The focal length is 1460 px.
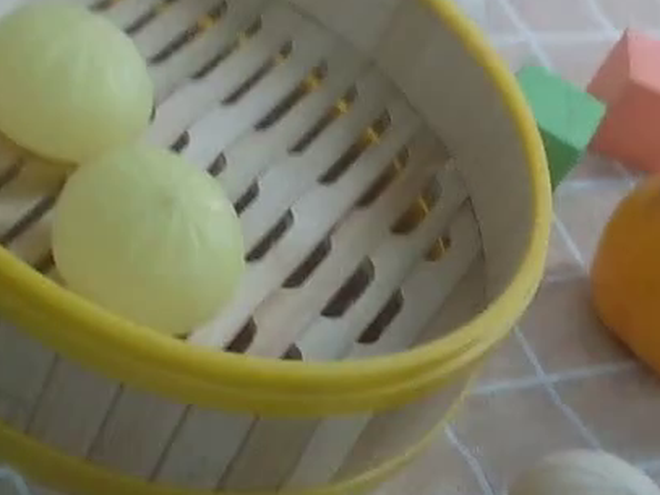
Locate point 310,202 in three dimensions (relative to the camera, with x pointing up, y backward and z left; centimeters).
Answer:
(1.4, -46.8, 0.6)

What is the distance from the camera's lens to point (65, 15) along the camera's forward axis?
0.427m

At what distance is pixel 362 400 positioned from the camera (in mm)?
382

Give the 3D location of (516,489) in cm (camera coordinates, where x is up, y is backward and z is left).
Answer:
(-6.9, -43.0, -5.3)

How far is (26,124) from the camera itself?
1.362ft

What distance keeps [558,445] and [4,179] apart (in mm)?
194

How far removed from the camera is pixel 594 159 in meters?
0.585

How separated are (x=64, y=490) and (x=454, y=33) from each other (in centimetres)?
20.7

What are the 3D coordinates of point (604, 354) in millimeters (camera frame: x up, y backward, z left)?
(-36, -512, -91)

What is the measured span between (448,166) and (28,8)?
0.152 m

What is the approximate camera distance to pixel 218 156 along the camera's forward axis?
468 millimetres

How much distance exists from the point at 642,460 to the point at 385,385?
0.136 metres

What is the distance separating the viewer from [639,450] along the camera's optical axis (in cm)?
48.8

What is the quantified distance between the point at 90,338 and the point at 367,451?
3.67 inches

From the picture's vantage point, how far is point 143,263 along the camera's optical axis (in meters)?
0.382

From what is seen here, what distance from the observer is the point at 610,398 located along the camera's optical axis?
0.500 m

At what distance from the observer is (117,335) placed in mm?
352
